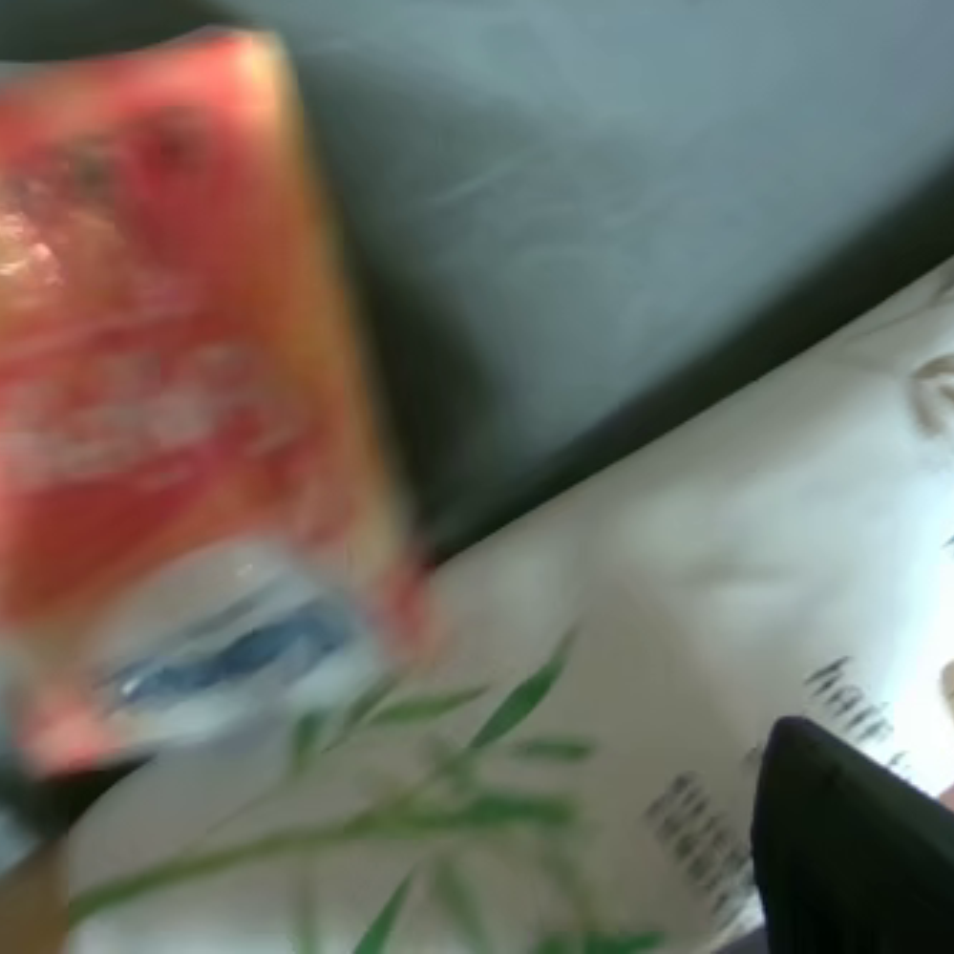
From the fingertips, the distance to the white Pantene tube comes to 7.4cm.
